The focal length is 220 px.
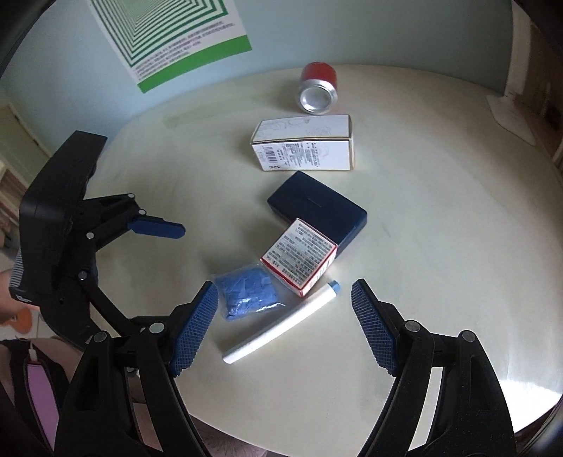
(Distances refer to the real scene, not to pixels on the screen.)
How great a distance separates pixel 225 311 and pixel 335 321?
93 mm

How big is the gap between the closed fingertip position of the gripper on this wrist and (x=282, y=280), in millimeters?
34

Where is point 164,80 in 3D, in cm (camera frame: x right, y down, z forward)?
(-39.9, -49.4, 50.9)

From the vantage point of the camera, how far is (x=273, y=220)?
22.4 centimetres

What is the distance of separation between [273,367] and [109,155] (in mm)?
760

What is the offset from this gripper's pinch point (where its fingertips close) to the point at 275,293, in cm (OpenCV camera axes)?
(-0.9, 1.9, 5.1)

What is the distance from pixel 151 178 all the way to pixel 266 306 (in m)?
0.319

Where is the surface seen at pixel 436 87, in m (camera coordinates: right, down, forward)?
(0.312, -0.291, 0.288)

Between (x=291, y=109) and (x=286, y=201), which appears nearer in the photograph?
(x=286, y=201)

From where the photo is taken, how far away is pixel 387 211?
0.648ft

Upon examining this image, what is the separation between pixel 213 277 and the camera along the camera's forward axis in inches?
8.12

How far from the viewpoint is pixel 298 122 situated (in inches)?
8.75

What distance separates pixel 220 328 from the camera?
182 mm

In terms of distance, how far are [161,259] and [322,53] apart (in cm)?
53.8

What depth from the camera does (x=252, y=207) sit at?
0.239m

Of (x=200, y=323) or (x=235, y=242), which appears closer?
(x=200, y=323)

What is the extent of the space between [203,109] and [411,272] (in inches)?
19.78

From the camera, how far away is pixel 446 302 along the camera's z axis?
0.467 feet

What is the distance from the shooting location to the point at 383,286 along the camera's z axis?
16.6 centimetres

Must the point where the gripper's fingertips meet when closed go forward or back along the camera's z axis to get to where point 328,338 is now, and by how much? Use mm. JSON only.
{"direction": "forward", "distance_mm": 29}

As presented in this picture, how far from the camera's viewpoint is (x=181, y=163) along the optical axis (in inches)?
12.79

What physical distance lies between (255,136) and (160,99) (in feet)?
2.139

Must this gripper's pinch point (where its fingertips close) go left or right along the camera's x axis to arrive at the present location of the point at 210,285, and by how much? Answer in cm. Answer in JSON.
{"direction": "left", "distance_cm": 3.9}

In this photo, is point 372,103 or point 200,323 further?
point 372,103

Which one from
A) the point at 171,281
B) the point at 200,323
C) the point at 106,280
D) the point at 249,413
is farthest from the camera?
the point at 106,280

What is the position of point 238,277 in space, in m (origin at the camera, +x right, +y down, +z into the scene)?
(-0.039, 0.042, 0.177)

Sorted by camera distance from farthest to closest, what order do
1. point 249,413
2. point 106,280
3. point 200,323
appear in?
point 106,280 > point 249,413 > point 200,323
